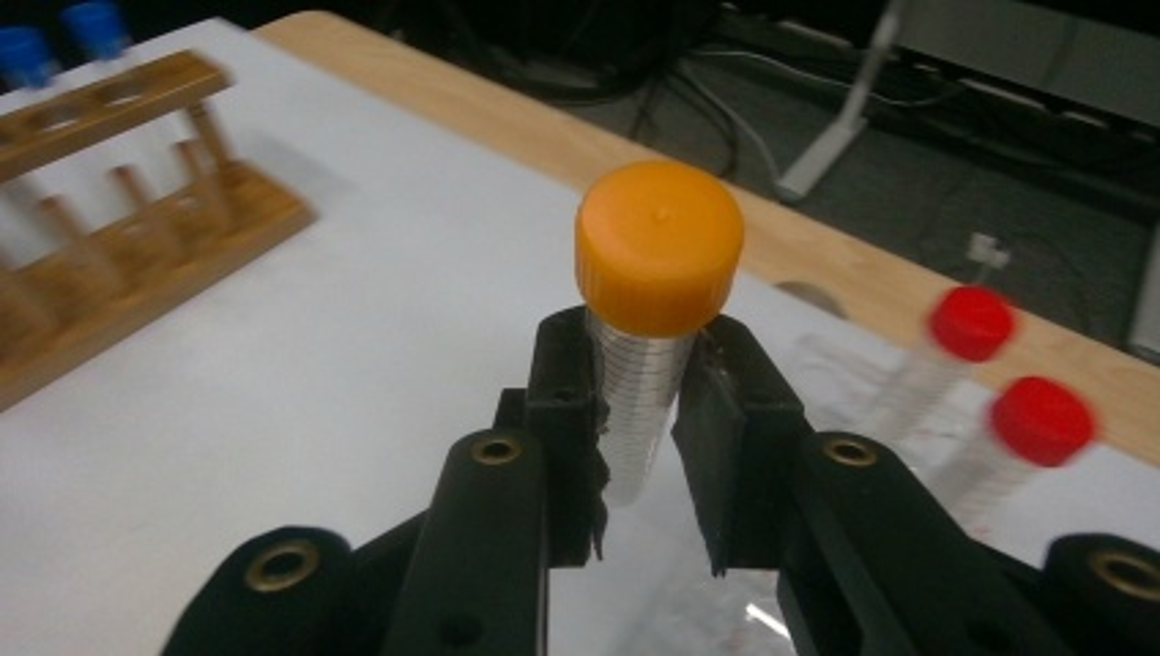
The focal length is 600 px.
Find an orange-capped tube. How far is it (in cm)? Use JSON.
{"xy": [657, 217], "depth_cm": 6.1}
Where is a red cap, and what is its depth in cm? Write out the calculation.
Position in the image: (1040, 416)
Opposite edges: (1016, 452), (1067, 392)
Apparent size = √((1067 - 1016)² + (452 - 392)²) = 79 px
True size ≈ 1.9 cm
Distance from the camera = focal length · true size / apparent size = 600 · 1.9 / 79 = 14.4 cm
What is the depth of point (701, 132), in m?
1.56
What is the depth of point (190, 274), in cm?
30.9
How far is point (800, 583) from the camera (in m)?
0.07
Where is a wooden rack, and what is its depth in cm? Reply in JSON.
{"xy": [121, 271], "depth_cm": 30.4}
